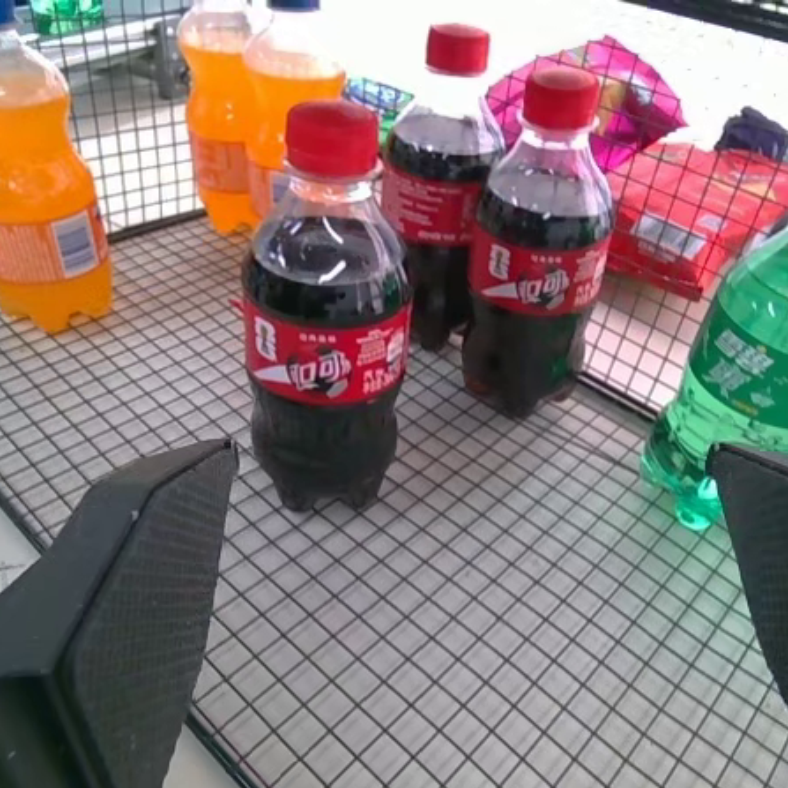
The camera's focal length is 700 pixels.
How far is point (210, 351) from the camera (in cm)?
38.2
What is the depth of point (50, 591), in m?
0.06
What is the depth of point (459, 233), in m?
0.34
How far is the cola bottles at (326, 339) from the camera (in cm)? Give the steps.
True span ≈ 14.8 cm
Endpoints: (319, 103), (332, 498)
Span in the image = sqrt((332 - 319)^2 + (498 - 103)^2) = 395 px
Depth = focal length * true span / span in the image = 700 * 14.8 / 395 = 26.2 cm
